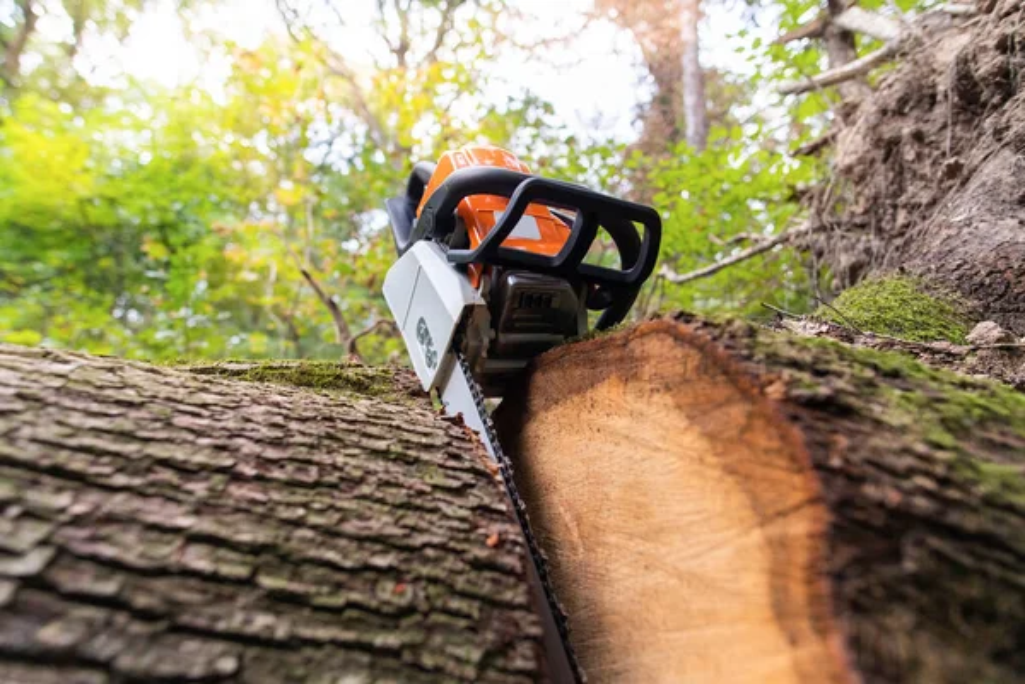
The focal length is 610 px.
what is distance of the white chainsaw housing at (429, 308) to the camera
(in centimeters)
Looks like 58.4 centimeters.
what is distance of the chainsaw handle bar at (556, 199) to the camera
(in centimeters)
Looks like 49.6 centimeters.
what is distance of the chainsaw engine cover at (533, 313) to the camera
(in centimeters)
Looks like 54.1 centimeters.
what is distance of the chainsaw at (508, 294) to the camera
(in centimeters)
Looks like 51.9 centimeters.
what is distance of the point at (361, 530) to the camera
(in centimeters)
Looks like 37.4 centimeters.
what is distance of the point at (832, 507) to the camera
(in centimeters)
Looks like 28.3 centimeters.
